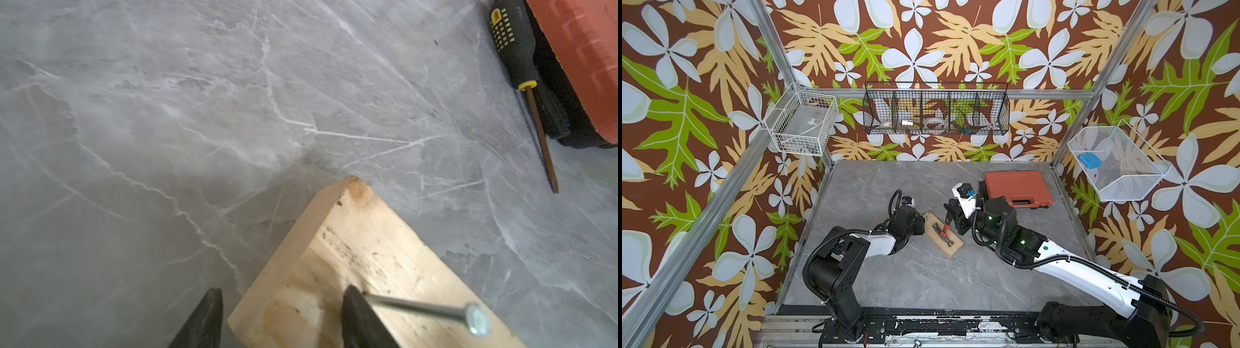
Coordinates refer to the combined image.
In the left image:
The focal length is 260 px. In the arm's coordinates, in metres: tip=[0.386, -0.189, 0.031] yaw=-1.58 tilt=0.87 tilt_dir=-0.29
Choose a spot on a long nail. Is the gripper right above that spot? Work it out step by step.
Long nail: at (419, 309)
Spot straight below the gripper: (280, 303)
Gap right in the image ≈ 0.034 m
Gap up in the image ≈ 0.000 m
Image right, in the arm's axes = (cos(yaw), sin(yaw)) = (cos(-1.58), sin(-1.58)) = (-0.009, -1.000)
Image up, in the arm's axes = (-sin(yaw), cos(yaw)) = (1.000, -0.009)
Move = gap right × image right + gap up × image up = 0.034 × (-0.009, -1.000) + 0.000 × (1.000, -0.009) = (0.000, -0.034) m
New position = tip + move = (0.386, -0.189) + (0.000, -0.034) = (0.386, -0.223) m
Distance to move = √(0.000² + (-0.034)²) = 0.034 m
Lined up (within 0.02 m)? 0.034 ≥ 0.02, so no
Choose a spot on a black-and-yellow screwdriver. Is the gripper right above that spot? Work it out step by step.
Black-and-yellow screwdriver: at (514, 45)
Spot straight below the gripper: (280, 303)
Gap right in the image ≈ 0.256 m
Gap up in the image ≈ 0.201 m
Image right, in the arm's axes = (cos(yaw), sin(yaw)) = (cos(-1.58), sin(-1.58)) = (-0.009, -1.000)
Image up, in the arm's axes = (-sin(yaw), cos(yaw)) = (1.000, -0.009)
Move = gap right × image right + gap up × image up = 0.256 × (-0.009, -1.000) + 0.201 × (1.000, -0.009) = (0.199, -0.258) m
New position = tip + move = (0.386, -0.189) + (0.199, -0.258) = (0.585, -0.447) m
Distance to move = √(0.199² + (-0.258)²) = 0.326 m
Lined up (within 0.02 m)? 0.326 ≥ 0.02, so no
